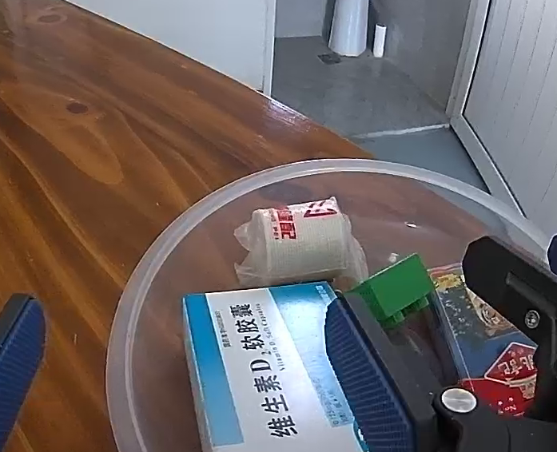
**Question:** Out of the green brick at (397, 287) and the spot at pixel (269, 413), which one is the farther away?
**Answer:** The green brick at (397, 287) is the more distant one.

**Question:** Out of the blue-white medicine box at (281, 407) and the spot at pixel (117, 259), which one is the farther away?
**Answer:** The spot at pixel (117, 259) is the more distant one.

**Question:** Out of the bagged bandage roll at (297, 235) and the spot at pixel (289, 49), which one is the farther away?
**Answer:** The spot at pixel (289, 49) is the more distant one.

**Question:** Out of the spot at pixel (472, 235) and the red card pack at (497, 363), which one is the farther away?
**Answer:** The spot at pixel (472, 235) is the more distant one.

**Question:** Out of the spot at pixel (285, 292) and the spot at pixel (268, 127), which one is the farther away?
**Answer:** The spot at pixel (268, 127) is the more distant one.

